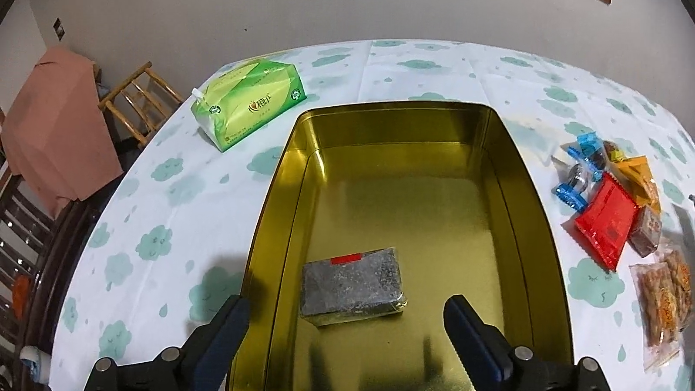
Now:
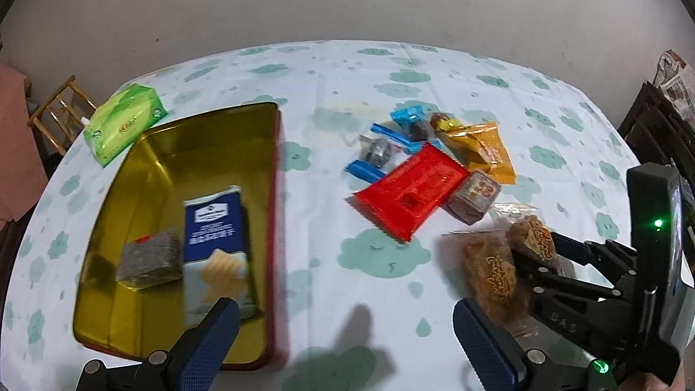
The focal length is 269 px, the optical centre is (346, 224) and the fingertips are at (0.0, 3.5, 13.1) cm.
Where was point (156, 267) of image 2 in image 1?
[380, 302]
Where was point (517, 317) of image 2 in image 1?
[673, 340]
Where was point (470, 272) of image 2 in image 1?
[649, 301]
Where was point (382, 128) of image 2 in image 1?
[576, 152]
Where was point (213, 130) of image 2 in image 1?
[406, 125]
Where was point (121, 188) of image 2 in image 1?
[281, 182]
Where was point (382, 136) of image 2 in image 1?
[579, 162]
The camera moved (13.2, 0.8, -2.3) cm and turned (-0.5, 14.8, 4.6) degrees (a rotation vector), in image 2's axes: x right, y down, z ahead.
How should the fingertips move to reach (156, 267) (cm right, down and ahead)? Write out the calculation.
Same point in image 1: (380, 302)
Lens distortion: too large to triangulate
Depth by eye ~ 16.8 cm
Right of the camera ~ -14.7 cm
Down from the camera ~ 3.4 cm
Offset = (right, down, depth) - fingertips = (-14.7, 3.4, 16.8) - (0.0, 3.5, 13.1) = (-14.7, -0.1, 3.7) cm
Between the fingers? no
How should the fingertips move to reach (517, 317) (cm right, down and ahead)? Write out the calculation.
Same point in image 1: (673, 340)
Lens distortion: too large to triangulate
Depth by eye ~ 16.1 cm
Right of the camera ~ 12.6 cm
Down from the camera ~ 6.9 cm
Offset = (right, down, depth) - fingertips = (12.6, 6.9, 16.1) - (0.0, 3.5, 13.1) = (12.6, 3.4, 3.0) cm
Between the fingers? no
